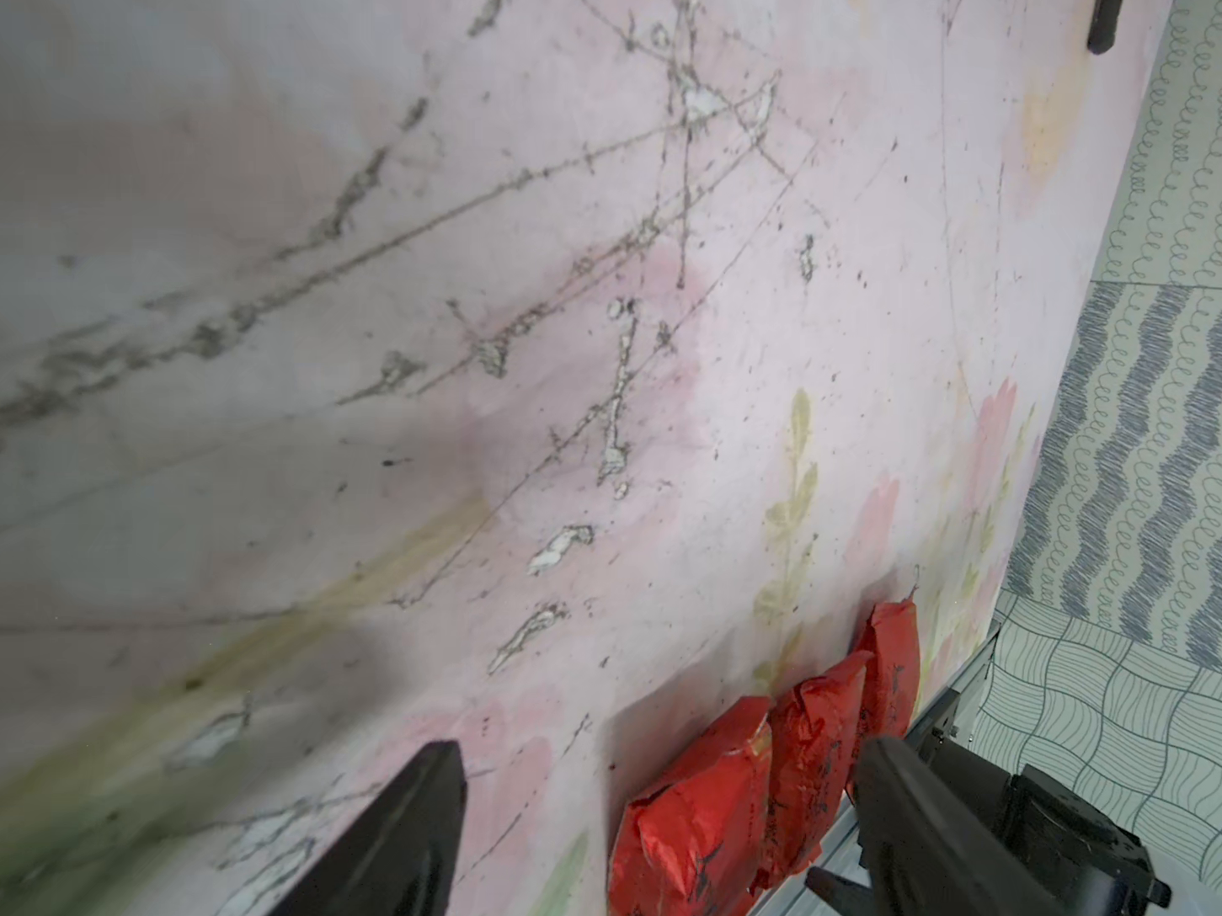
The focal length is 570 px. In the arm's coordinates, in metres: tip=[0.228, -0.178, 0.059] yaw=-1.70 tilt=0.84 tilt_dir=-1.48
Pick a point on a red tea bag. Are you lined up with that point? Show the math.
Red tea bag: pixel (685, 858)
Going straight down, the gripper lands at: (510, 654)
Gap right in the image ~ 0.035 m
Gap up in the image ~ -0.070 m
Image right, in the arm's axes = (cos(yaw), sin(yaw)) = (cos(-1.70), sin(-1.70)) = (-0.129, -0.992)
Image up, in the arm's axes = (-sin(yaw), cos(yaw)) = (0.992, -0.129)
Move = gap right * image right + gap up * image up = 0.035 * (-0.129, -0.992) + (-0.070) * (0.992, -0.129) = (-0.074, -0.026) m
Goal = tip + move = (0.228, -0.178) + (-0.074, -0.026) = (0.154, -0.204) m
Length of the move = sqrt((-0.074)**2 + (-0.026)**2) = 0.078 m
Lined up (within 0.02 m)? 0.078 >= 0.02, so no
